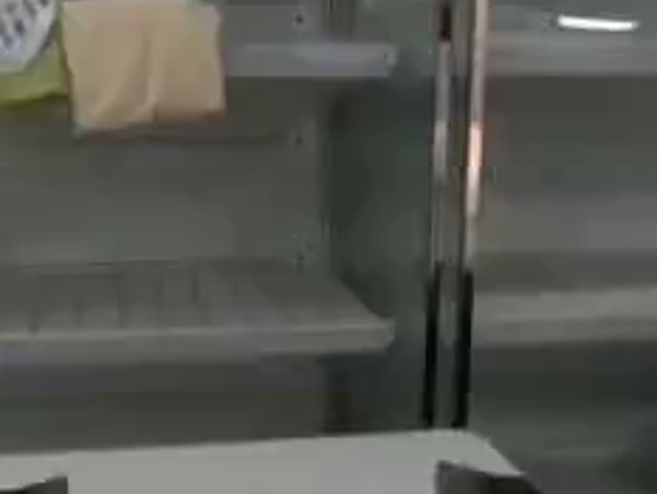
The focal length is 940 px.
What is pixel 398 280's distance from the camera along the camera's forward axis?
129.0 centimetres

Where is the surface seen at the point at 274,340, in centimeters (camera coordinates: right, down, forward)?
(-7.4, 12.4, 123.2)

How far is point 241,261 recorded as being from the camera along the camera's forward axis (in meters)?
1.587

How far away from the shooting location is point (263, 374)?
1.601 m

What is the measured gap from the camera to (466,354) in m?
1.193

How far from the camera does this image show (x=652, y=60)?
4.297 ft

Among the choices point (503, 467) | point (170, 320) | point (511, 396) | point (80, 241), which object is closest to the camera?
point (503, 467)

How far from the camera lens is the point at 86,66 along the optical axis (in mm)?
1122

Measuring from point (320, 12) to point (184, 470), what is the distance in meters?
1.068

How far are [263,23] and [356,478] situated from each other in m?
1.055

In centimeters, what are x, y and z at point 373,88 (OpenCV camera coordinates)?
(6.1, -22.6, 137.9)

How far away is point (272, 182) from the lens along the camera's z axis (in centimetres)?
158.5

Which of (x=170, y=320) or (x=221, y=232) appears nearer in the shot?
(x=170, y=320)

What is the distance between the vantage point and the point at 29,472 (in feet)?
2.062

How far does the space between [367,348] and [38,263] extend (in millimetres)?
601

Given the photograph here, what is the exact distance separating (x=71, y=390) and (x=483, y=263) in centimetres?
72.9

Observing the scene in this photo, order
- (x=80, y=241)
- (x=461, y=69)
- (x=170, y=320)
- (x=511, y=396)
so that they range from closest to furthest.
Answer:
(x=461, y=69) < (x=170, y=320) < (x=80, y=241) < (x=511, y=396)

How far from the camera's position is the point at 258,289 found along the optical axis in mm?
1429

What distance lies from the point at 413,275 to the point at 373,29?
1.261 ft

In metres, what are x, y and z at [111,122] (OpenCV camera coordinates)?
(-0.268, -0.151, 1.135)

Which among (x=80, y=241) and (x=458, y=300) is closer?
(x=458, y=300)

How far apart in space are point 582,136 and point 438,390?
0.679 metres

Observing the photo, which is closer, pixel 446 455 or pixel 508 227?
pixel 446 455
